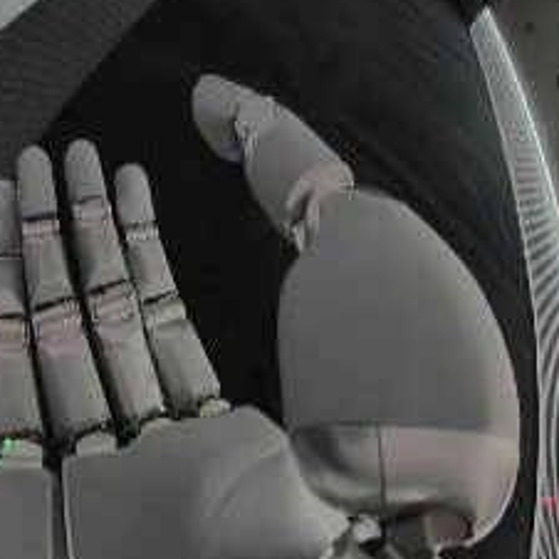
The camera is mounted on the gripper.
Does point (463, 228) appear closer to the camera than point (374, 147) in this picture? True or false? -> False
Relative to point (298, 45), how far back does point (441, 199) sit? I need it in metres. Leave out the unit. -> 0.21
Depth to point (332, 122), please. I need it in metres. Leave out the unit. -> 1.06
Work out how far point (429, 199) is from the camera's viewpoint. I need it in metres. Leave out the unit. -> 1.24
how far point (463, 228) from point (298, 45)
I need it in metres. Leave out the unit. -> 0.91
Point (394, 18): more than 0.65 m from the lens or not? True or false? -> True
